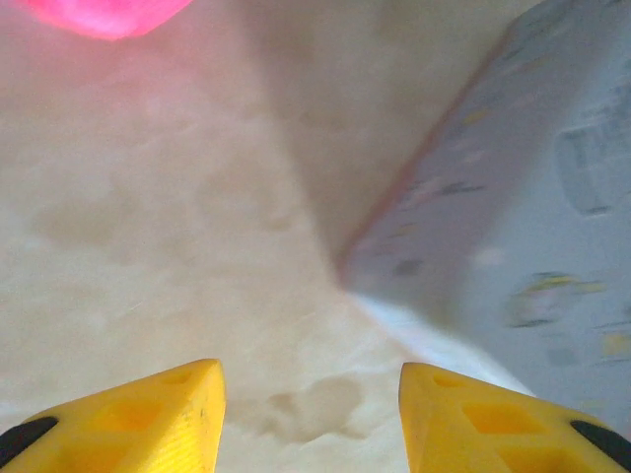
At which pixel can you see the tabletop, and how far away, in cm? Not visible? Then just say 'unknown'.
[148, 228], 14cm
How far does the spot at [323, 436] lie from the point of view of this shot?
About 16cm from the camera.
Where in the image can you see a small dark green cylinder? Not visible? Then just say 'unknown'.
unknown
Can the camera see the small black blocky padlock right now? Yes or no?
No
